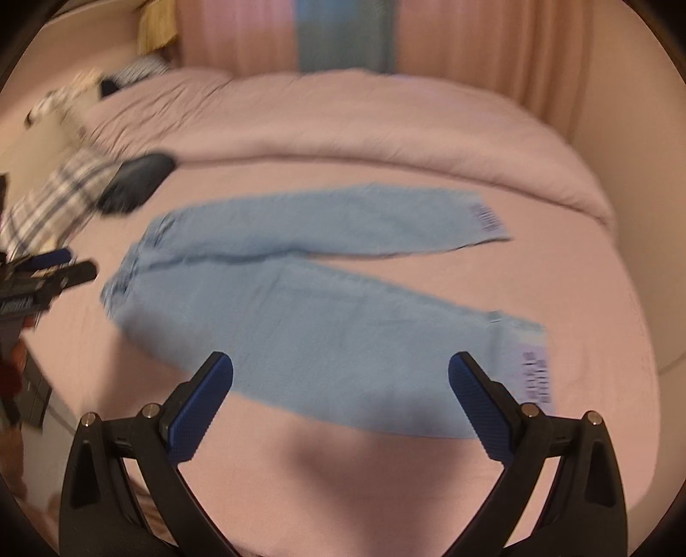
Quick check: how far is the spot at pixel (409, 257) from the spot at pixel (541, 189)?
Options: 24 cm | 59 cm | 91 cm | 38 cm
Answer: 38 cm
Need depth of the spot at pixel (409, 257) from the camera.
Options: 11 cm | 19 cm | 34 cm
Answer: 34 cm
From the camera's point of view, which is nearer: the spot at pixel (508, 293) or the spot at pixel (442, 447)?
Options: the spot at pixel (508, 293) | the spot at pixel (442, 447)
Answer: the spot at pixel (442, 447)
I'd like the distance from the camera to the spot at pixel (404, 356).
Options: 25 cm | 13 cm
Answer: 25 cm
